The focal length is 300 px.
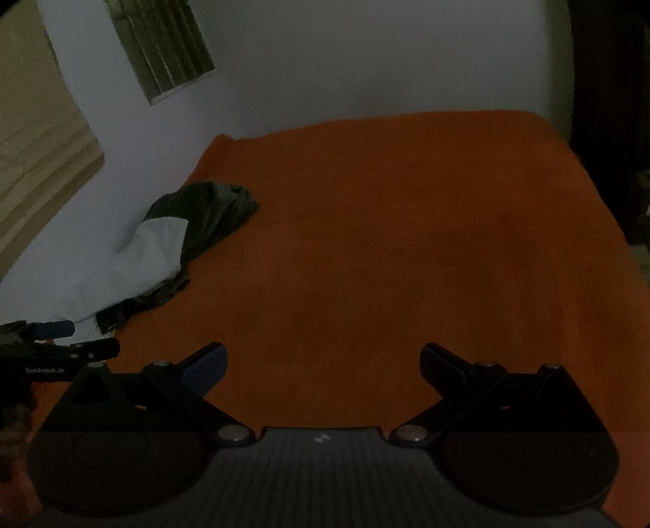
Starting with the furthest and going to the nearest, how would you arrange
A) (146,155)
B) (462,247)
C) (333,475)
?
(146,155) → (462,247) → (333,475)

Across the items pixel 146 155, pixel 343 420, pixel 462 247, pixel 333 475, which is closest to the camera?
pixel 333 475

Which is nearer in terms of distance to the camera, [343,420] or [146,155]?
[343,420]

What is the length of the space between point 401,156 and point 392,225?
35.4 cm

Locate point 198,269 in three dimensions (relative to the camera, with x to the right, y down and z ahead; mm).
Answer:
(-368, -15, 836)

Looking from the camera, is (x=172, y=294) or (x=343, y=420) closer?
(x=343, y=420)

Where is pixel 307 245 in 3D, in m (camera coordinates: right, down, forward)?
(-0.040, -0.074, 0.771)

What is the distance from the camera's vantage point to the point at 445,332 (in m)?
0.518

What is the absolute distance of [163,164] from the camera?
115.7 cm

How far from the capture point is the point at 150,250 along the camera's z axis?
803mm

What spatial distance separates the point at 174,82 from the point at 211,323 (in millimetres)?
1274

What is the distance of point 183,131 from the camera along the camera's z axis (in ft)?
4.112

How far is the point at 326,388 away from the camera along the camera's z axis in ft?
1.666

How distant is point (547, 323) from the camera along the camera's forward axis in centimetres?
45.3

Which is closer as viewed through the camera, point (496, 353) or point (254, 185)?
point (496, 353)

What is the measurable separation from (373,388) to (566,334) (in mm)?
385

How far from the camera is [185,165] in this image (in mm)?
1289

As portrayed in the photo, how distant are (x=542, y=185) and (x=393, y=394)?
2.405 feet

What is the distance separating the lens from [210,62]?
4.289 ft

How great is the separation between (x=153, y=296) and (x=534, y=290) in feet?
3.167

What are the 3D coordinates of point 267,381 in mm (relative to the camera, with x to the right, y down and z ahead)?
(-106, 203, 545)

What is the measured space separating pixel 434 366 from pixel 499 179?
33.64 inches

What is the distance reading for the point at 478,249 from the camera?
2.013 ft
